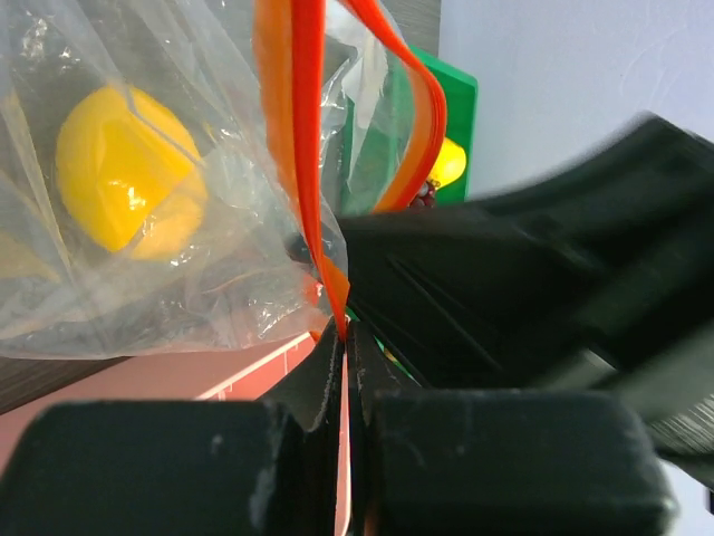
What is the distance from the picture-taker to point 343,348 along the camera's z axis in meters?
0.121

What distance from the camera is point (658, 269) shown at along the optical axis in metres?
0.098

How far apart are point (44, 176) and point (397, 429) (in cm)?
23.8

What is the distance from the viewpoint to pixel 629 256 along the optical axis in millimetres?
105

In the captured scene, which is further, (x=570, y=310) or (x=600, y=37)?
(x=600, y=37)

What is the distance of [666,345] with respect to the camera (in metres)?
0.102

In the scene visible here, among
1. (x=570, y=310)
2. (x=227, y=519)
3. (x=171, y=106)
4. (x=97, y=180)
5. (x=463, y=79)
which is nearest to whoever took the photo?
(x=227, y=519)

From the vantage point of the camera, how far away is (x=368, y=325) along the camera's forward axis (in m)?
0.139

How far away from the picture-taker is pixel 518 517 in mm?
29

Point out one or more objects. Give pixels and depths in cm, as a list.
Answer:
- zip strip (340, 326): 13.1 cm

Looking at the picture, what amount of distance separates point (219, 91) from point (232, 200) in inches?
2.79

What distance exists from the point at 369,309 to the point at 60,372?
0.646 ft

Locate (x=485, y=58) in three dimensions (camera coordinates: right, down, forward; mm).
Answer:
(180, -298, 613)

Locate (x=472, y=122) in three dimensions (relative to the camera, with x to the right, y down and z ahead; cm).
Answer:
(15.3, -19.7, 58.2)

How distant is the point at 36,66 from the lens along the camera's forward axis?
201 mm

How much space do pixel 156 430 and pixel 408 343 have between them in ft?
0.382

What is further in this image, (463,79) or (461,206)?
(463,79)

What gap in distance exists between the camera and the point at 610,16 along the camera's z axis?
52.9 cm
